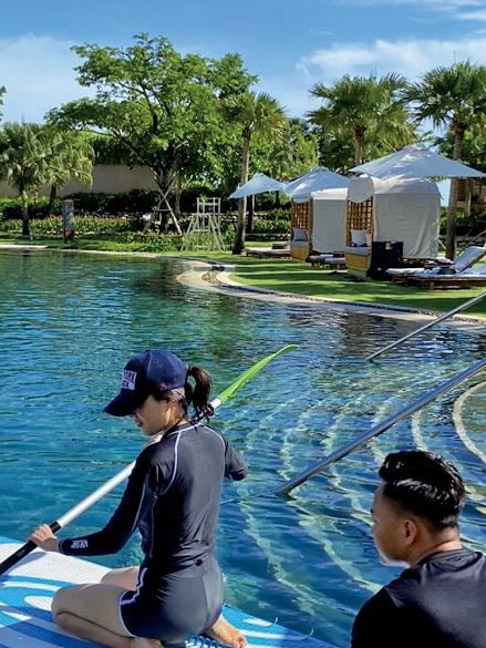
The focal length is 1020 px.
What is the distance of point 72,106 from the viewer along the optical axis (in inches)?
1887

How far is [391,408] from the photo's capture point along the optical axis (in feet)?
41.7

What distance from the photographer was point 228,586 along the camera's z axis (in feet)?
23.0

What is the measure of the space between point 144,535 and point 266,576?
256 cm

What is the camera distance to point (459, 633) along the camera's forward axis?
2.98 meters

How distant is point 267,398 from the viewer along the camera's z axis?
533 inches

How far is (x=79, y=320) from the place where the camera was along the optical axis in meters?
21.2

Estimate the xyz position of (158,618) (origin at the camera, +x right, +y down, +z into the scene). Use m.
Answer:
(-0.40, 1.40, 4.79)

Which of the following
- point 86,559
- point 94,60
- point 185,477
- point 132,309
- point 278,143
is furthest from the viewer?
point 278,143

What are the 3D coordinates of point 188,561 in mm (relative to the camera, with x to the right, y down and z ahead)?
(-256, 1116, 4777)

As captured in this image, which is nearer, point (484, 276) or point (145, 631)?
point (145, 631)

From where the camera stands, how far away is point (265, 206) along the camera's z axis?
204 feet

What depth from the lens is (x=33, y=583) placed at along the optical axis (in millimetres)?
5919

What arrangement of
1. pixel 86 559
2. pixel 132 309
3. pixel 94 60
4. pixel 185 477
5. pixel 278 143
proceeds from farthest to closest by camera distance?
pixel 278 143 → pixel 94 60 → pixel 132 309 → pixel 86 559 → pixel 185 477

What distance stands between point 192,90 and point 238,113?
8.20ft

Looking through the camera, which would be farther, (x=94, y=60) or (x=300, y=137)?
(x=300, y=137)

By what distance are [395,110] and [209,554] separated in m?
39.4

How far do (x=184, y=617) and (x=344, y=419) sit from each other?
7504 millimetres

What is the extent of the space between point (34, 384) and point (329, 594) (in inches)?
318

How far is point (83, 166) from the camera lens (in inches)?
2150

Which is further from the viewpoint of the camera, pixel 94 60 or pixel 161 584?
pixel 94 60

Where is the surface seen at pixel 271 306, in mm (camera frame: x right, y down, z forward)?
(664, -406, 23991)

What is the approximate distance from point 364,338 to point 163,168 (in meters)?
31.5
